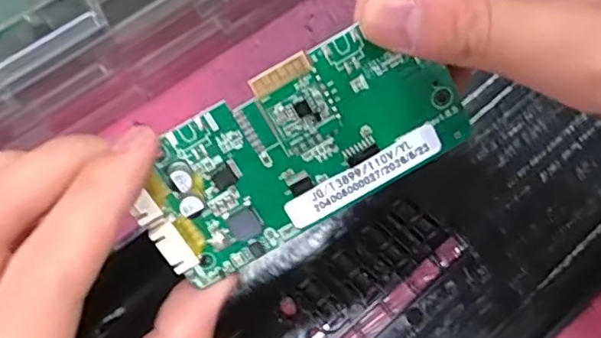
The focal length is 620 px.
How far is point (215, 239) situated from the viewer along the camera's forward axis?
0.589 feet

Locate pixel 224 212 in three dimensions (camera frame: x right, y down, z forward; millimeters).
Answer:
(-22, 12, 177)

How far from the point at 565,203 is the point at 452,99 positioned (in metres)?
0.138

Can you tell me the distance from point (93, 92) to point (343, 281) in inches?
5.76

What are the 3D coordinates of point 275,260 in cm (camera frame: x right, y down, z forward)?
(-1.1, 4.1, 27.5)

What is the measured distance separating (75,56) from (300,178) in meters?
0.155

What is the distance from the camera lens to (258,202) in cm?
17.9

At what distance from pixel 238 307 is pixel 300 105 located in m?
0.129

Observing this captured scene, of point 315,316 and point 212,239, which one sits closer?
point 212,239

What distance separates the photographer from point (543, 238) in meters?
0.282

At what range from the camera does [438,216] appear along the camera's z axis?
28.5cm

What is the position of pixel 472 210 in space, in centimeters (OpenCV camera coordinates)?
(8.0, 1.9, 28.7)

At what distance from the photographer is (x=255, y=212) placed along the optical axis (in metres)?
0.179

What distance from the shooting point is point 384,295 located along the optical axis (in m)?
0.273

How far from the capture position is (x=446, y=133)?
0.182 m

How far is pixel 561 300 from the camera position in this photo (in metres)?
0.274

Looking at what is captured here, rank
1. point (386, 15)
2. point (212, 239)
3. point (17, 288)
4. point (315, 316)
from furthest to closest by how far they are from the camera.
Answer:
1. point (315, 316)
2. point (212, 239)
3. point (386, 15)
4. point (17, 288)

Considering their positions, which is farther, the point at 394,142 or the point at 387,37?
the point at 394,142

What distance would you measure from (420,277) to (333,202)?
10.9cm

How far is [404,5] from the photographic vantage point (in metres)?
0.155

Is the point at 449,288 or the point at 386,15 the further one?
the point at 449,288

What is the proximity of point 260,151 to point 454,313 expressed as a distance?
14.3cm

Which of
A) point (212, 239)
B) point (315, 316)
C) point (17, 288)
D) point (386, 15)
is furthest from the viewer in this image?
point (315, 316)
